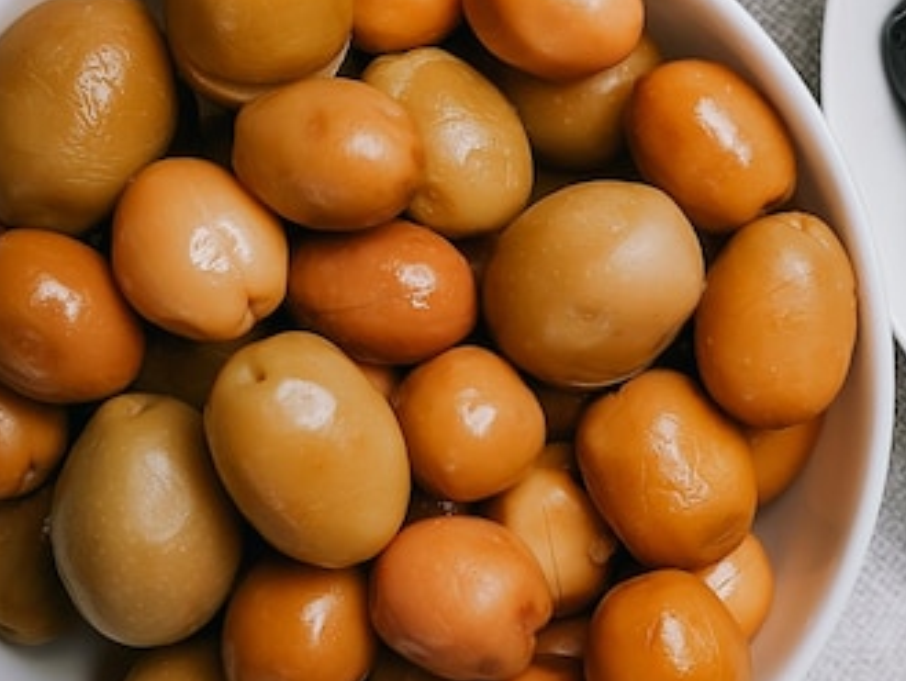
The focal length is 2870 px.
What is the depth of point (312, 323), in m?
0.318
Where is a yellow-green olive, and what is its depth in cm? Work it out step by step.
Position in the image: (144, 522)
Endpoints: (133, 392), (155, 646)
Size in pixels = √((155 - 133)² + (646 - 392)²) = 255 px
Actual size ≈ 2.7 cm
Distance from the camera = focal length × actual size / size in pixels = 2870 × 2.7 / 255 = 30.4 cm
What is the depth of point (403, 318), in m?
0.317
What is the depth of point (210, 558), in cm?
31.3
